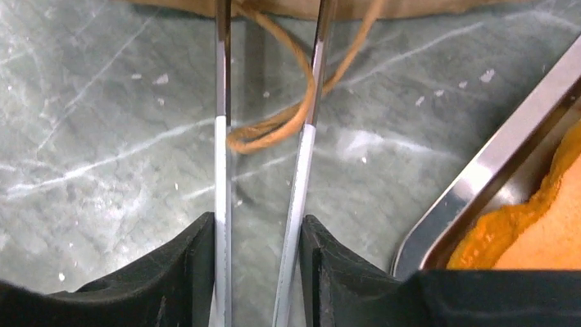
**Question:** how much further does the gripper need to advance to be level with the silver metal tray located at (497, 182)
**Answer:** 0.9cm

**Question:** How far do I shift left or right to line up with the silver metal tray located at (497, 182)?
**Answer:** right 9.6cm

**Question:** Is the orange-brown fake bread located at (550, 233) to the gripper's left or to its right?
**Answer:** right

